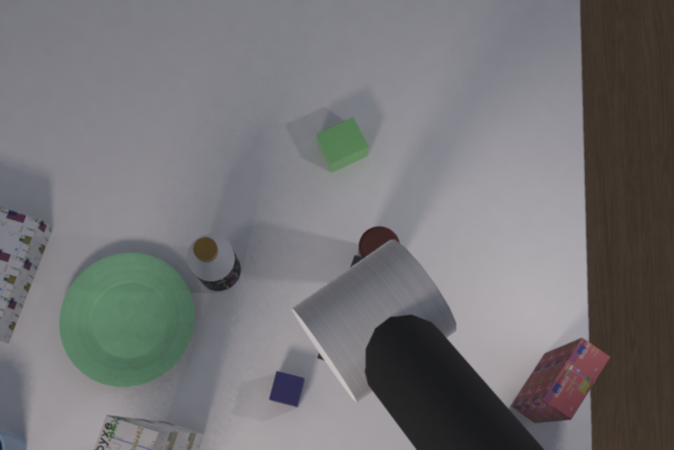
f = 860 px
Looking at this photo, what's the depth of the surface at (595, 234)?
Roughly 216.7 centimetres from the viewpoint.

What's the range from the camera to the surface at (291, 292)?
Estimated at 121.1 centimetres.

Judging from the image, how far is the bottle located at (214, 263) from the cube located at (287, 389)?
Estimated: 19.8 centimetres.

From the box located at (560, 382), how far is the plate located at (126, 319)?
Just about 59.0 centimetres.

